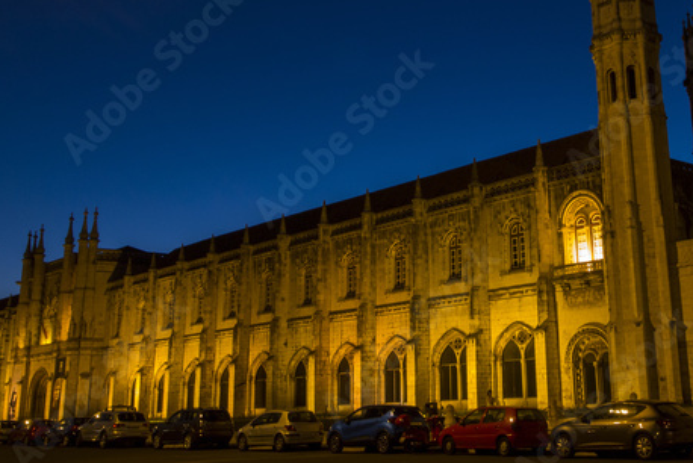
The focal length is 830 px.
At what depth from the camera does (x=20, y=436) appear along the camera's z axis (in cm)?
4630

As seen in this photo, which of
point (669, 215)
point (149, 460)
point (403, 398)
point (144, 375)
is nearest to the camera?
point (149, 460)

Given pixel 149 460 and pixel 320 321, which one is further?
pixel 320 321

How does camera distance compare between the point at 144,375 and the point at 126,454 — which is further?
the point at 144,375

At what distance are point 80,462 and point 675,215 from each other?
2162 centimetres

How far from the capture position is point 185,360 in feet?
191

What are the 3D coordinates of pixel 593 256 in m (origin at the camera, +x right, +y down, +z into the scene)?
(10.34, 1.08, 33.99)

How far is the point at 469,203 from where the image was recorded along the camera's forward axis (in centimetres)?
3915

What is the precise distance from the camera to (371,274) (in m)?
44.1

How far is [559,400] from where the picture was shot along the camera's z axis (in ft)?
110

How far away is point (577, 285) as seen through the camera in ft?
109

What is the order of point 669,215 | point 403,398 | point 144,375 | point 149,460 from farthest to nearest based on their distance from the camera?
point 144,375
point 403,398
point 669,215
point 149,460

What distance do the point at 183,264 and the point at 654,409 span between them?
4476cm

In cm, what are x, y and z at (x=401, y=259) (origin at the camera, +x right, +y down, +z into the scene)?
(298, 141, 4385)

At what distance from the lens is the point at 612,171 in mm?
31593

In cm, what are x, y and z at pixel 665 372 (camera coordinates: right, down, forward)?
(1107, 495, 2827)

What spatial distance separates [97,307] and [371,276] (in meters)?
32.8

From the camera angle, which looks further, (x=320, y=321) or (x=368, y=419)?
(x=320, y=321)

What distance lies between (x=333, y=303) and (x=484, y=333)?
11695 mm

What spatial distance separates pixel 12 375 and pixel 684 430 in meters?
70.0

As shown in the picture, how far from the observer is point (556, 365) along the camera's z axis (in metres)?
33.8

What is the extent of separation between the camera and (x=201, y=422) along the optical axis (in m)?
32.4

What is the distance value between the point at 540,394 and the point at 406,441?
35.6 feet
